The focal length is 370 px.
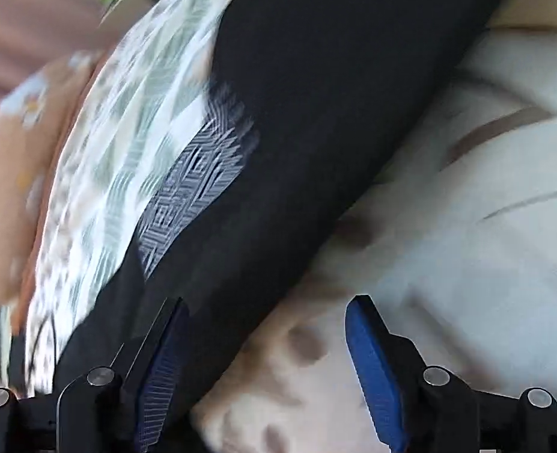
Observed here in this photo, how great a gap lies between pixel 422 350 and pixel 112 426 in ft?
0.308

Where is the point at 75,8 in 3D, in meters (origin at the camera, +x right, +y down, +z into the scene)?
(-0.825, -0.883, 1.169)

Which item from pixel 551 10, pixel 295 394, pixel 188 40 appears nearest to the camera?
pixel 551 10

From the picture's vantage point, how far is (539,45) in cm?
9.9

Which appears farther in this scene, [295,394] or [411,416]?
[295,394]

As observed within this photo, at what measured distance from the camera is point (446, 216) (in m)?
0.118

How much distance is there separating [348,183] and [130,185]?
0.271m

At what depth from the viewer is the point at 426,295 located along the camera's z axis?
117 millimetres

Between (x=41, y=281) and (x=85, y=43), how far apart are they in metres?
1.131

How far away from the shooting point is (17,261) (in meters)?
0.724

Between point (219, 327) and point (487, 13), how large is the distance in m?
0.160

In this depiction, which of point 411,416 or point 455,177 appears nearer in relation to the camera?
point 411,416

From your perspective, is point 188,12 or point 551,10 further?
point 188,12

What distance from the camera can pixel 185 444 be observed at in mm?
185

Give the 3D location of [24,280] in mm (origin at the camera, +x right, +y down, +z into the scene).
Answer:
(-558, 126, 683)

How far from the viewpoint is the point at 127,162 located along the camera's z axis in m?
0.364

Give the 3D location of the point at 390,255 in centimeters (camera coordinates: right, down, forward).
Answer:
(4.0, 1.1, 13.1)

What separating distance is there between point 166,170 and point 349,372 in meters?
0.224

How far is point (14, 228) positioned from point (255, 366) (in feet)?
2.684

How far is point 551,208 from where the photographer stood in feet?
0.298

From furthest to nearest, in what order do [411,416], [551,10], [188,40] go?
[188,40]
[551,10]
[411,416]

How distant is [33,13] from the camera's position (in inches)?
41.47

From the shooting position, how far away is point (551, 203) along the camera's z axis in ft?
0.299
